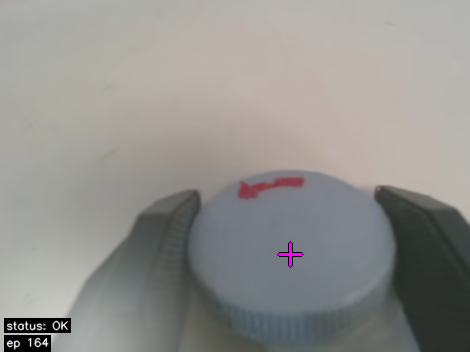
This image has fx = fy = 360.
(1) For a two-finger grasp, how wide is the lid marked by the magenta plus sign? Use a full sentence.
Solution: The lid marked by the magenta plus sign is roughly 1.7 inches across.
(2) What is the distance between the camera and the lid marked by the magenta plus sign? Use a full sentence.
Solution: The camera sees the lid marked by the magenta plus sign at a depth of 3.0 inches.
